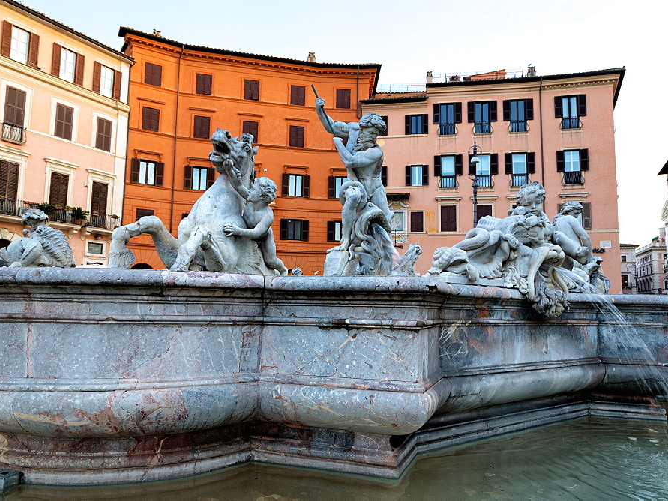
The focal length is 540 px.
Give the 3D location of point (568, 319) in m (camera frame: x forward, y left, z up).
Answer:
(5.05, -2.21, -0.65)

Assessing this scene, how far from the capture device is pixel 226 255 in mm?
4395

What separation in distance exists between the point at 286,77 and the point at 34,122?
14117 mm

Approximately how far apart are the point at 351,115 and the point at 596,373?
99.2ft

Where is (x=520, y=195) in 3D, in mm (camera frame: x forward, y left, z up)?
(5906, -2056, 606)

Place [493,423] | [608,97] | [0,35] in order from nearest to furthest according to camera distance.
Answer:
[493,423] < [0,35] < [608,97]

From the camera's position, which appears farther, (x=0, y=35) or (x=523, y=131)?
(x=523, y=131)

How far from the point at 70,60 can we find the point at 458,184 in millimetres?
22341

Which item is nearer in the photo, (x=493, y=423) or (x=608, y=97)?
(x=493, y=423)

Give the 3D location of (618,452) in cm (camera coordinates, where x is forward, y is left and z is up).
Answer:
(389, -208, -147)

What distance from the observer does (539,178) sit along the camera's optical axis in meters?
32.1

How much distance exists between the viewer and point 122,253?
14.9 ft

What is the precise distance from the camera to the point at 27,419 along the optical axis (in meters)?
2.96

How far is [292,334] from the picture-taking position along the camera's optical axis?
11.4 feet

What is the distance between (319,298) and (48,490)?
5.88ft

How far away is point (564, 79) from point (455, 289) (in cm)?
3257

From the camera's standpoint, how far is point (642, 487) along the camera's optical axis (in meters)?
3.17

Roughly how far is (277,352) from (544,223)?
299cm

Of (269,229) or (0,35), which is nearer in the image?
(269,229)

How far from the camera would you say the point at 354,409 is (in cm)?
314

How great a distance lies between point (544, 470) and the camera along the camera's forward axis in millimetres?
3433

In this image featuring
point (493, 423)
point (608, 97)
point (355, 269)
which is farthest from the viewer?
point (608, 97)

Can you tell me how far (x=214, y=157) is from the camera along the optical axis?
4728 mm
